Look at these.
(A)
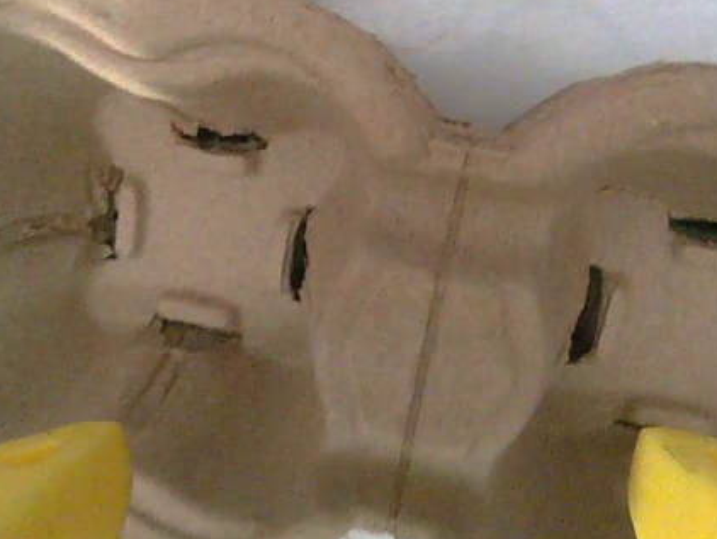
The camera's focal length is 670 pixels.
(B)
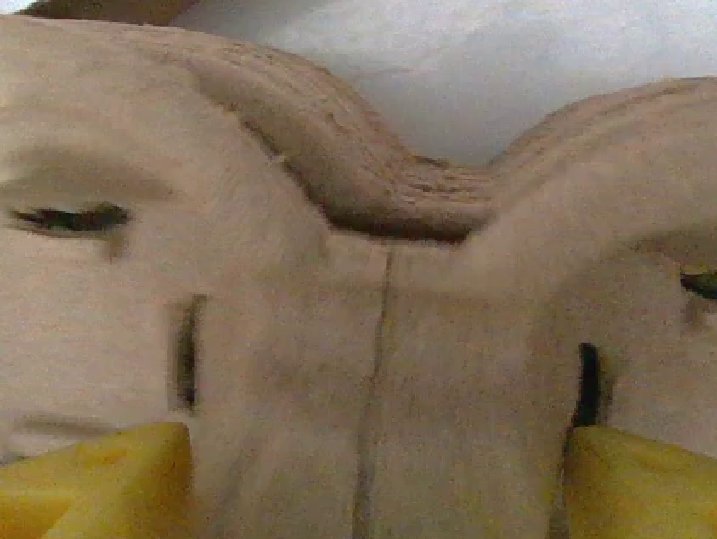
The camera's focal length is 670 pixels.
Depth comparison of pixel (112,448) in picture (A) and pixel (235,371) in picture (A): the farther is pixel (235,371) in picture (A).
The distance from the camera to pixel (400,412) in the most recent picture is 8.6 centimetres.
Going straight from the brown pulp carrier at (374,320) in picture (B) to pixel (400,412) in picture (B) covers 1.2 centimetres.
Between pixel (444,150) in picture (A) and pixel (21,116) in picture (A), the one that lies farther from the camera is pixel (21,116) in picture (A).
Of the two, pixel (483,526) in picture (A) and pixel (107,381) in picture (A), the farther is pixel (107,381) in picture (A).
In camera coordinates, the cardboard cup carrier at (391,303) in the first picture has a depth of 10.8 centimetres.
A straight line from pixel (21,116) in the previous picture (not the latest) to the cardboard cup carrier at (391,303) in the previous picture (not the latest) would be 8.1 centimetres long.
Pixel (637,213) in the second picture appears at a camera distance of 7.6 centimetres.
